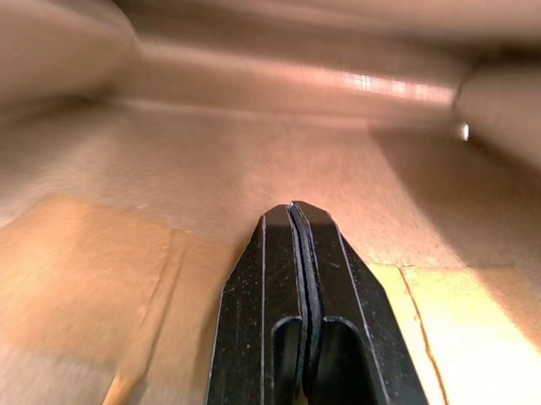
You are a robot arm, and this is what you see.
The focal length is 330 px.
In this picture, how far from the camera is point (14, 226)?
Point (14, 226) sits about 9.1 cm away.
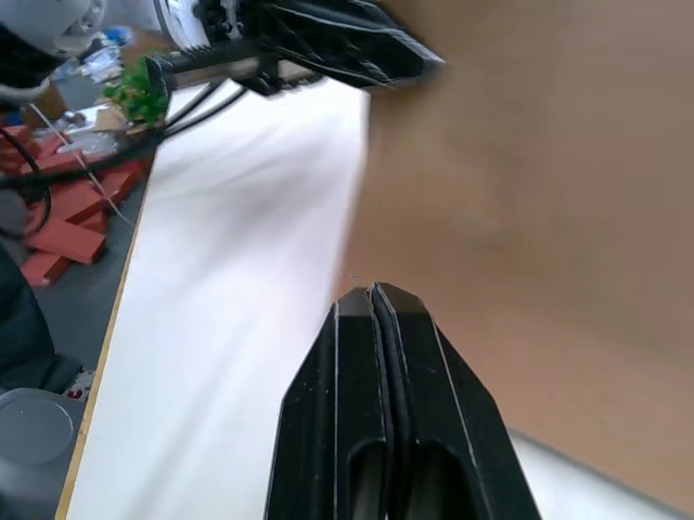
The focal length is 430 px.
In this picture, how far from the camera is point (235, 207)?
Point (235, 207) sits about 28.5 cm away.
